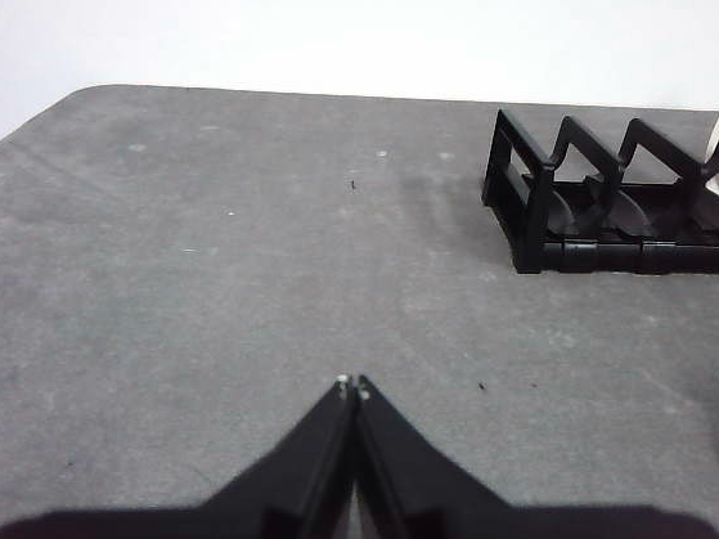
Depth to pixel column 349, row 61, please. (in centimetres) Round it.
71 cm.
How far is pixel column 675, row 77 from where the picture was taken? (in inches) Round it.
29 in.
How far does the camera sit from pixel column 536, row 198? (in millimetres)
377 mm.
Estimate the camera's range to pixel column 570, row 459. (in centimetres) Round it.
27 cm.
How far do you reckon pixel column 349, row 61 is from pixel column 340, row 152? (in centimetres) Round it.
19 cm.
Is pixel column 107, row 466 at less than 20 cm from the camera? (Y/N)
N.
